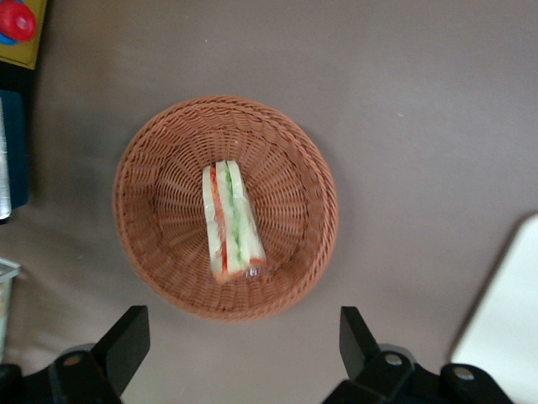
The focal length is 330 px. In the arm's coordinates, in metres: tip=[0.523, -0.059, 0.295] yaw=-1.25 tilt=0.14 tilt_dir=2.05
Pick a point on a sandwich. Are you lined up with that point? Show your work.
Sandwich: pixel (232, 222)
Where the gripper would land: (289, 206)
Offset right in the image ≈ -0.061 m
Offset up in the image ≈ -0.006 m
Image right, in the arm's axes = (cos(yaw), sin(yaw)) = (cos(-1.25), sin(-1.25)) = (0.315, -0.949)
Image up, in the arm's axes = (-sin(yaw), cos(yaw)) = (0.949, 0.315)
Move = offset right × image right + offset up × image up = -0.061 × (0.315, -0.949) + (-0.006) × (0.949, 0.315) = (-0.025, 0.056) m
Goal = tip + move = (0.523, -0.059) + (-0.025, 0.056) = (0.498, -0.003) m
Length of the move = √((-0.025)² + 0.056²) = 0.061 m
Lined up (within 0.02 m)? 0.061 ≥ 0.02, so no
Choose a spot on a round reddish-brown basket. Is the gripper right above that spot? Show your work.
Round reddish-brown basket: pixel (168, 151)
Where the gripper would land: (289, 206)
Offset right in the image ≈ -0.166 m
Offset up in the image ≈ 0.073 m
Image right, in the arm's axes = (cos(yaw), sin(yaw)) = (cos(-1.25), sin(-1.25)) = (0.315, -0.949)
Image up, in the arm's axes = (-sin(yaw), cos(yaw)) = (0.949, 0.315)
Move = offset right × image right + offset up × image up = -0.166 × (0.315, -0.949) + 0.073 × (0.949, 0.315) = (0.017, 0.181) m
Goal = tip + move = (0.523, -0.059) + (0.017, 0.181) = (0.540, 0.122) m
Length of the move = √(0.017² + 0.181²) = 0.182 m
Lined up (within 0.02 m)? 0.182 ≥ 0.02, so no
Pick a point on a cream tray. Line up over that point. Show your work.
Cream tray: pixel (504, 320)
Where the gripper would land: (289, 206)
Offset right in the image ≈ 0.295 m
Offset up in the image ≈ -0.159 m
Image right, in the arm's axes = (cos(yaw), sin(yaw)) = (cos(-1.25), sin(-1.25)) = (0.315, -0.949)
Image up, in the arm's axes = (-sin(yaw), cos(yaw)) = (0.949, 0.315)
Move = offset right × image right + offset up × image up = 0.295 × (0.315, -0.949) + (-0.159) × (0.949, 0.315) = (-0.058, -0.330) m
Goal = tip + move = (0.523, -0.059) + (-0.058, -0.330) = (0.465, -0.389) m
Length of the move = √((-0.058)² + (-0.330)²) = 0.335 m
Lined up before moving (within 0.02 m)? 0.335 ≥ 0.02, so no
